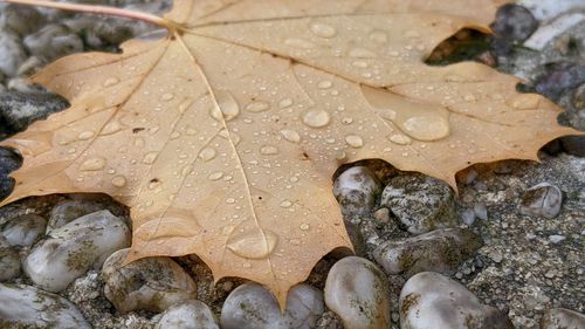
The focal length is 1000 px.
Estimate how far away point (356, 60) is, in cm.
25.6
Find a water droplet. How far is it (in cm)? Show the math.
Position in the image: (410, 116)
Edge pixels: (362, 90), (448, 134)
Apparent size = √((448 - 362)² + (134 - 90)²) = 97 px
Actual size ≈ 2.3 cm
Distance = focal length · actual size / apparent size = 1000 · 2.3 / 97 = 23.7 cm
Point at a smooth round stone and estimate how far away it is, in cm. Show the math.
Position in the image: (76, 249)
Edge pixels: (29, 276), (123, 223)
Apparent size = √((123 - 29)² + (276 - 223)²) = 108 px
Actual size ≈ 2.4 cm
Distance = focal length · actual size / apparent size = 1000 · 2.4 / 108 = 22.2 cm
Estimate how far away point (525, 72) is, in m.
0.278
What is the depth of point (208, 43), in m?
0.263
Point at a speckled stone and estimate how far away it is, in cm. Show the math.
Position in the image: (145, 283)
Edge pixels: (103, 279), (195, 288)
Apparent size = √((195 - 103)² + (288 - 279)²) = 92 px
Actual size ≈ 2.0 cm
Distance = focal length · actual size / apparent size = 1000 · 2.0 / 92 = 21.7 cm
